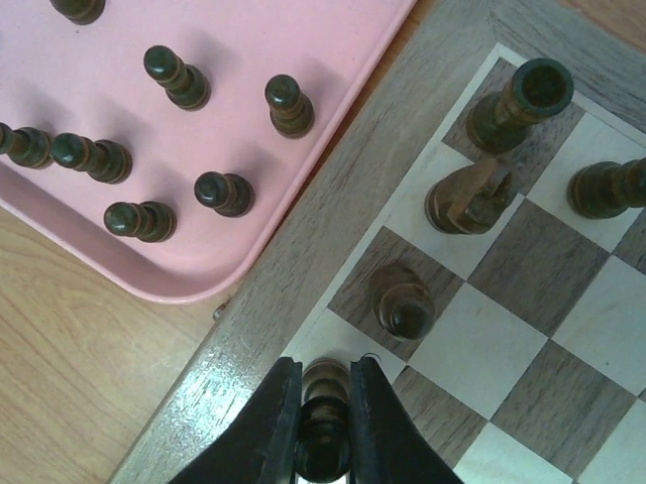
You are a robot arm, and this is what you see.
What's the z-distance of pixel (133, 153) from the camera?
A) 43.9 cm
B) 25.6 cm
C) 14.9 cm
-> C
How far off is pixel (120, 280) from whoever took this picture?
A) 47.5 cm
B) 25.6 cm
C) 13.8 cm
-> C
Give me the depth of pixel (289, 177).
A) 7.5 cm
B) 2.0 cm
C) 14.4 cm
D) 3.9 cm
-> C
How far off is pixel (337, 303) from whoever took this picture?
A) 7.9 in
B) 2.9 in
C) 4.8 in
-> C
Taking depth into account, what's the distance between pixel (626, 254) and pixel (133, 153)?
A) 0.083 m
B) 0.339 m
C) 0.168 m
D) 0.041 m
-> C
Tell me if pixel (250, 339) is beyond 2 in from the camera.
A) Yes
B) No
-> A
